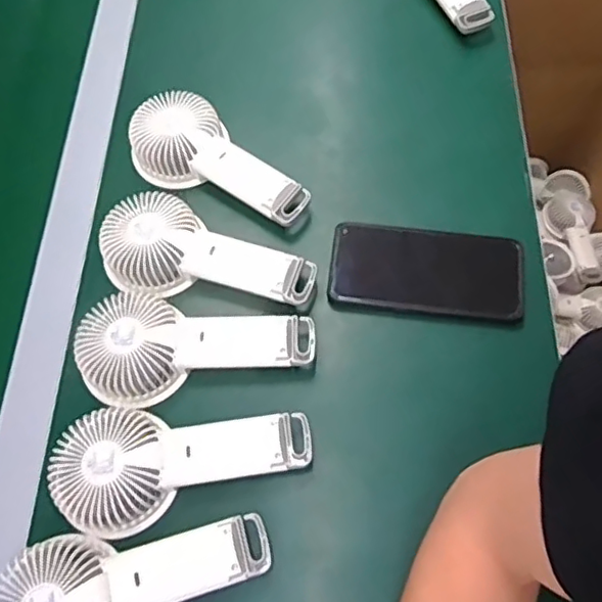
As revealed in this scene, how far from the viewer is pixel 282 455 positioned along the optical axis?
0.429 m

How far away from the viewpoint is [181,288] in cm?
51.2

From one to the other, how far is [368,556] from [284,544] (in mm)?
70

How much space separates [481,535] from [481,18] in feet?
1.646

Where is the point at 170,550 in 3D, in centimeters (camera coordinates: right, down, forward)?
(-8.6, 16.4, 41.0)

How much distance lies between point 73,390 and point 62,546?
4.64 inches

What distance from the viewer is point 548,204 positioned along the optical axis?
110.6 cm

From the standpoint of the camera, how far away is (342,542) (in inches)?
19.77

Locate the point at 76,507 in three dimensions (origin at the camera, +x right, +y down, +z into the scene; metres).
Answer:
(-0.151, 0.139, 0.422)

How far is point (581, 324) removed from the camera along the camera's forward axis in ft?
3.332

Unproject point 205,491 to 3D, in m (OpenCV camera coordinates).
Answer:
(-0.072, 0.143, 0.468)

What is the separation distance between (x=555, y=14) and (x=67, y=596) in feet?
3.418

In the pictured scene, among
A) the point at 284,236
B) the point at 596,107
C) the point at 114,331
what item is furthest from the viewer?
the point at 596,107

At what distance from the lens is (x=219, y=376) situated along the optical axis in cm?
48.5

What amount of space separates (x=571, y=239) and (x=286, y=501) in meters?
0.812

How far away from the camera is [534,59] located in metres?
1.051

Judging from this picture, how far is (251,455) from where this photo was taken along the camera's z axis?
43.0 cm

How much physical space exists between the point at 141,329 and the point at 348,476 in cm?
20.6

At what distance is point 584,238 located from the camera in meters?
1.063

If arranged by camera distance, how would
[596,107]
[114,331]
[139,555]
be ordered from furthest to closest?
[596,107] > [114,331] > [139,555]

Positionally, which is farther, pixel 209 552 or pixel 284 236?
pixel 284 236
